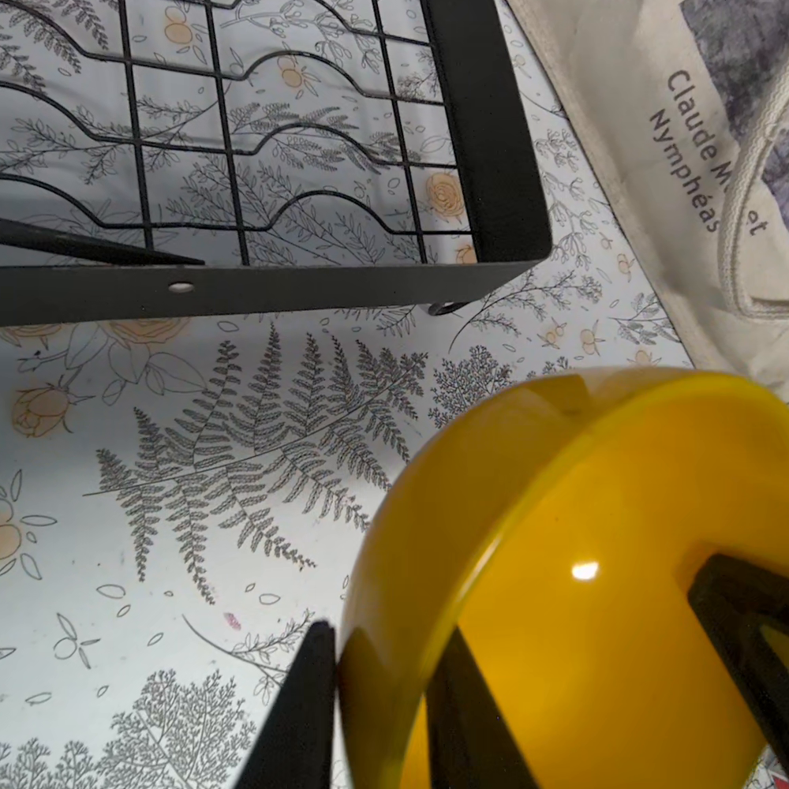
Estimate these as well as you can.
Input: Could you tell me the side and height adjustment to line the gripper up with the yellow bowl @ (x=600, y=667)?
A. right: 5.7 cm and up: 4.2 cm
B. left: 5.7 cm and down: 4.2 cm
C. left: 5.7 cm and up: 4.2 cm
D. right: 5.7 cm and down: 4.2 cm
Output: D. right: 5.7 cm and down: 4.2 cm
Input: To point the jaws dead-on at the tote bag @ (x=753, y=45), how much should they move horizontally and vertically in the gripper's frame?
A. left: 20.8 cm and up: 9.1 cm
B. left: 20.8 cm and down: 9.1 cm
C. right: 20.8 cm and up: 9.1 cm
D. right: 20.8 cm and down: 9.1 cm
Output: C. right: 20.8 cm and up: 9.1 cm
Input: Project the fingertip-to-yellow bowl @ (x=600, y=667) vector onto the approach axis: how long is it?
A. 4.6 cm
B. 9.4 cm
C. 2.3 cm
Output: C. 2.3 cm
